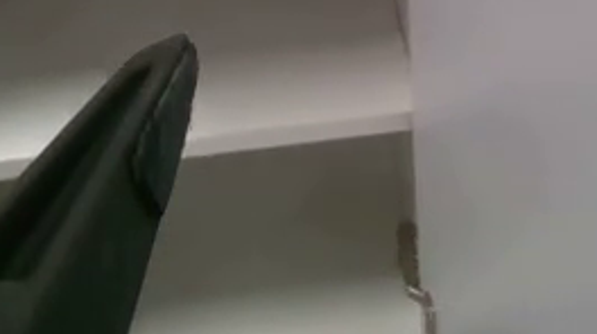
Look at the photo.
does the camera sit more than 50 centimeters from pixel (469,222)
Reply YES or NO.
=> NO
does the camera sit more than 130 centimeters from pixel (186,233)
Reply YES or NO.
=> NO
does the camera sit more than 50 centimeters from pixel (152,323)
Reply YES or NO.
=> YES
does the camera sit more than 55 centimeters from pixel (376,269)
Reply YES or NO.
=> YES
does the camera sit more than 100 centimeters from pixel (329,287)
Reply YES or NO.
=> NO
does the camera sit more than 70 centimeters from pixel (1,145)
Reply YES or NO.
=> NO
